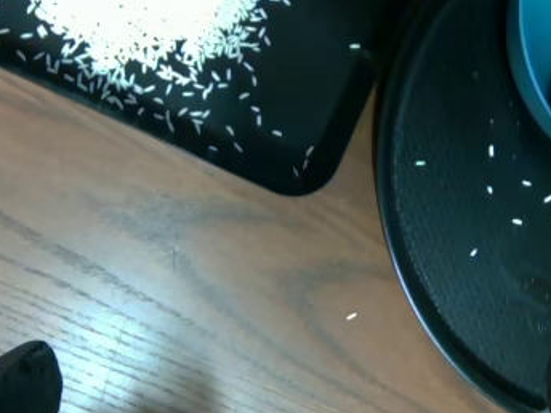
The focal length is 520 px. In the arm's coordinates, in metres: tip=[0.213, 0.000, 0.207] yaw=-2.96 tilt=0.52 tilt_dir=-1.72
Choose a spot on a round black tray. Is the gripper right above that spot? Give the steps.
Round black tray: pixel (513, 285)
Spot straight below the gripper: (236, 250)
Gap right in the picture ≈ 0.177 m
Gap up in the picture ≈ -0.023 m
Picture right, in the arm's axes = (cos(yaw), sin(yaw)) = (cos(-2.96), sin(-2.96)) = (-0.984, -0.181)
Picture up, in the arm's axes = (-sin(yaw), cos(yaw)) = (0.181, -0.984)
Move = gap right × picture right + gap up × picture up = 0.177 × (-0.984, -0.181) + (-0.023) × (0.181, -0.984) = (-0.178, -0.009) m
New position = tip + move = (0.213, 0.000) + (-0.178, -0.009) = (0.035, -0.009) m
Length of the move = √((-0.178)² + (-0.009)²) = 0.178 m
Lined up (within 0.02 m)? 0.178 ≥ 0.02, so no
